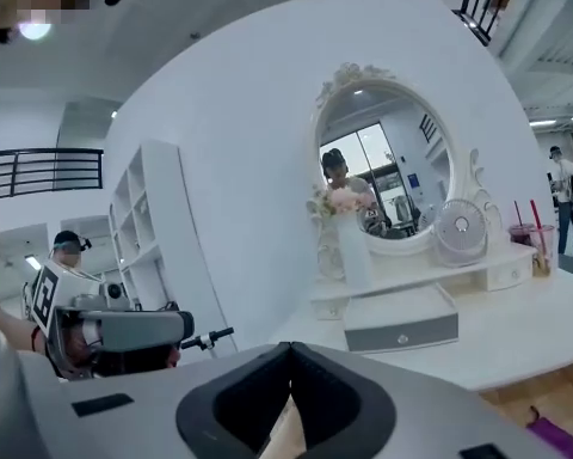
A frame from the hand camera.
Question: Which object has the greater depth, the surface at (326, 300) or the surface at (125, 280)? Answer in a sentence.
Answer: The surface at (125, 280) is the farther one.

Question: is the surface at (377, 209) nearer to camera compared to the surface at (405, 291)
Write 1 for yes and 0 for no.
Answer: 0

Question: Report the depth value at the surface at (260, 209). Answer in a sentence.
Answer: It's about 828 mm away.

